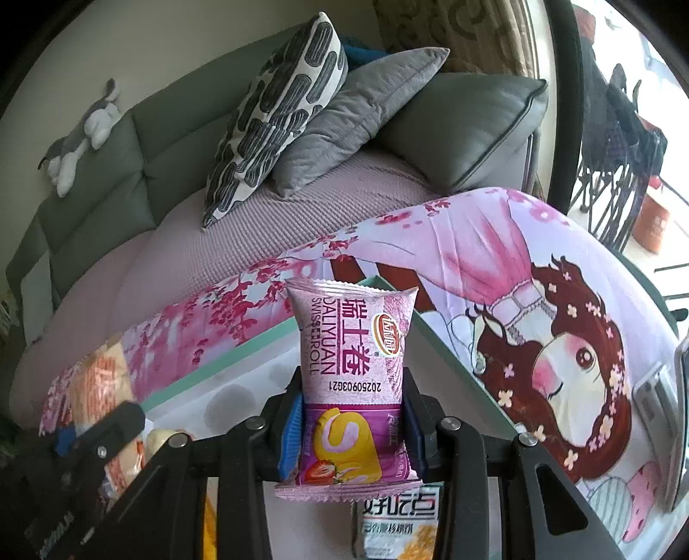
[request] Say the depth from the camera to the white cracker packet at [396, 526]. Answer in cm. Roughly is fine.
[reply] 11
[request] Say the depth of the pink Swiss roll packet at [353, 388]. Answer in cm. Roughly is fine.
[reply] 9
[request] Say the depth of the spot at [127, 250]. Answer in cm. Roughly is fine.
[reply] 65
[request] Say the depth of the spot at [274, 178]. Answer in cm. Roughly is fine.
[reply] 43
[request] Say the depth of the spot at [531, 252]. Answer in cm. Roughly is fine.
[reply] 24
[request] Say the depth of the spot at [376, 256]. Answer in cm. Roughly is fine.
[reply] 28
